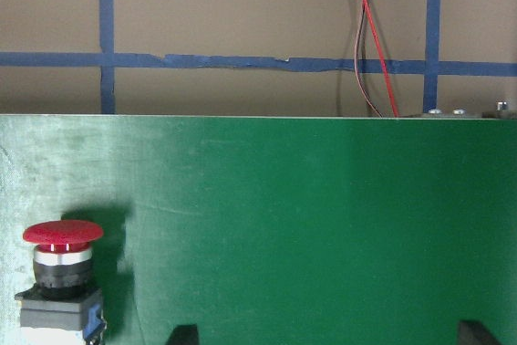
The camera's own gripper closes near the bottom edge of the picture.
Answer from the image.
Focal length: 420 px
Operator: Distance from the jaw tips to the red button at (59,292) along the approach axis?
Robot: ~7.1cm.
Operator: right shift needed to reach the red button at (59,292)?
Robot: No.
